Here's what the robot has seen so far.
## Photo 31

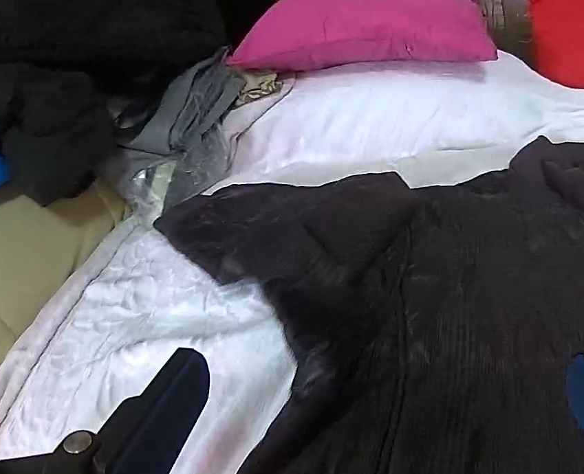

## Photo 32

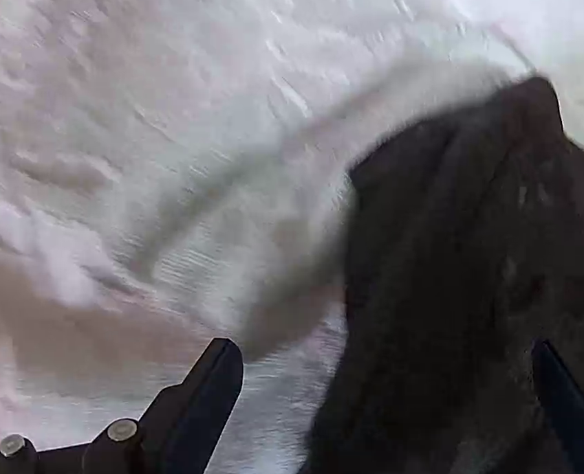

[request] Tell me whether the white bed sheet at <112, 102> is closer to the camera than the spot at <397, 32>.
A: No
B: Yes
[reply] B
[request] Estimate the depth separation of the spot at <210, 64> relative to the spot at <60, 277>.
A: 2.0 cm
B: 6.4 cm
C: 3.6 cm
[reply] C
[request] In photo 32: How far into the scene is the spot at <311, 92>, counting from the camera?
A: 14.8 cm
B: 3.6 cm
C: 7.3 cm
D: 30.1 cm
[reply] A
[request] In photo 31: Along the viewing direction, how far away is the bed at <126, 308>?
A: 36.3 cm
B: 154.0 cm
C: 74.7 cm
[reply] A
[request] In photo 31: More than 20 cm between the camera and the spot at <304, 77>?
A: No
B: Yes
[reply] B
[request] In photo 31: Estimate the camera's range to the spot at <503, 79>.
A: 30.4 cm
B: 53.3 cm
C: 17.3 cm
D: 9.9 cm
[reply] B
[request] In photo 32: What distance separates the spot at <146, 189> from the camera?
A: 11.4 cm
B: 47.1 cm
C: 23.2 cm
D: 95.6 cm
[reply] A
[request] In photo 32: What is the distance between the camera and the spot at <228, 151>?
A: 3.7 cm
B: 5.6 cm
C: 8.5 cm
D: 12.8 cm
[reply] D
